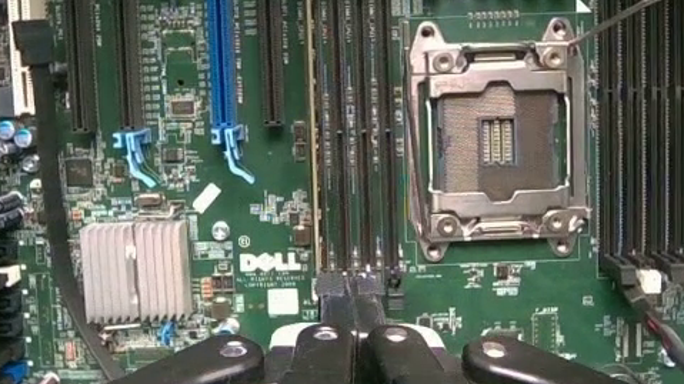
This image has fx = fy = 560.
The real-world width of the heatsink located at (136, 269) is close to 4.5 centimetres.
Along the camera's viewing axis, the motherboard located at (214, 19) is 23.2 centimetres out.
